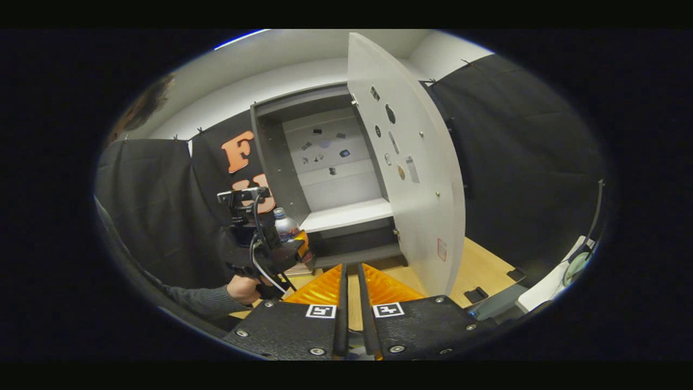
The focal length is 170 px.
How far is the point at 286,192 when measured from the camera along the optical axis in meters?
0.614

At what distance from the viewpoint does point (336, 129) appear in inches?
30.01

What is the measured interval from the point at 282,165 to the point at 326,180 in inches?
11.06

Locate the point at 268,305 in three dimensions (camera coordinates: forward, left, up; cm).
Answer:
(6.4, 4.2, -6.0)

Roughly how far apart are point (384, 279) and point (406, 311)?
0.161 ft

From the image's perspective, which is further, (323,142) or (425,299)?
(323,142)

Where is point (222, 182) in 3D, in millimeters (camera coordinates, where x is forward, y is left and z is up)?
(864, 869, 203)

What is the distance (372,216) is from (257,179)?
83.7 cm

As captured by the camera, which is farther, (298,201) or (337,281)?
(298,201)

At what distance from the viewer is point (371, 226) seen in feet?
3.155

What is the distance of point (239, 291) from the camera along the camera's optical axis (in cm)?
19.5

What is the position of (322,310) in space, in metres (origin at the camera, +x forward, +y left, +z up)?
(0.066, 0.012, -0.059)

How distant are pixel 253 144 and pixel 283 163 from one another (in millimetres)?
534

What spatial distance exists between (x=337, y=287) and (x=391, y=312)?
4.7 centimetres

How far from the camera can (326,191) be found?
871mm

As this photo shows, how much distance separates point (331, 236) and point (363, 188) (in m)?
0.365

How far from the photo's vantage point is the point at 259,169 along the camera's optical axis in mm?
978

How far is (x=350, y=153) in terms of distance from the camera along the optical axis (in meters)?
0.818

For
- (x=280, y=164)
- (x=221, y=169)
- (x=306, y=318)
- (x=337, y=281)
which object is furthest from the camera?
(x=221, y=169)

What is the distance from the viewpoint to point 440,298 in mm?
65

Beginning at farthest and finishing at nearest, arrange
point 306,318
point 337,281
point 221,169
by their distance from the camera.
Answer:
point 221,169 > point 337,281 > point 306,318

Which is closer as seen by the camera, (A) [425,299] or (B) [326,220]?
(A) [425,299]

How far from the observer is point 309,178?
835mm
